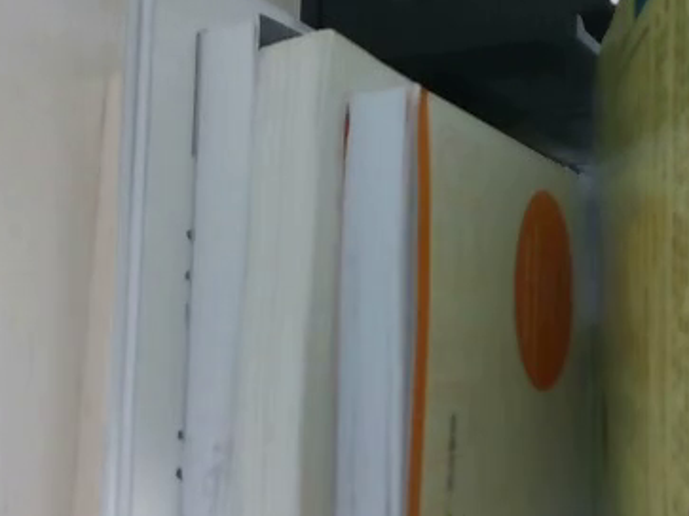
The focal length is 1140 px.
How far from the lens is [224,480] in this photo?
0.759 feet

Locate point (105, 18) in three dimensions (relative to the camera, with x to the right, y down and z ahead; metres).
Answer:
(-0.063, -0.064, 0.312)

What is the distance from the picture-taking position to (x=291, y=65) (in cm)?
23.3

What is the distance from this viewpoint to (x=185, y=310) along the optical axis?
0.246 m

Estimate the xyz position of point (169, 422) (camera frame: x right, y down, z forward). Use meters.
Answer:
(-0.036, 0.034, 0.241)

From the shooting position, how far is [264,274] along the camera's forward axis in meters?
0.230

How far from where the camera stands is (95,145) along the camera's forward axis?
305mm

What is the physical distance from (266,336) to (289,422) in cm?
1.8

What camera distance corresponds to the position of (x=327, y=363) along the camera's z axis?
0.727 feet

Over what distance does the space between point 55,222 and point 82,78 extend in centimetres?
3.9

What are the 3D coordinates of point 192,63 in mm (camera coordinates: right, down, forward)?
(-33, -42, 255)

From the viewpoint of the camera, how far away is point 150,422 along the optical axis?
9.42 inches

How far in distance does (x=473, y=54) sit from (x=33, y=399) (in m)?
0.155

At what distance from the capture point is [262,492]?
22.2cm

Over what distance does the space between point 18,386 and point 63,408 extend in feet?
0.048

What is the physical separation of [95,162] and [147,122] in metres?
0.063

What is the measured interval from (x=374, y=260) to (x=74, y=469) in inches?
4.52

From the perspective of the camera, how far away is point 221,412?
23.5cm
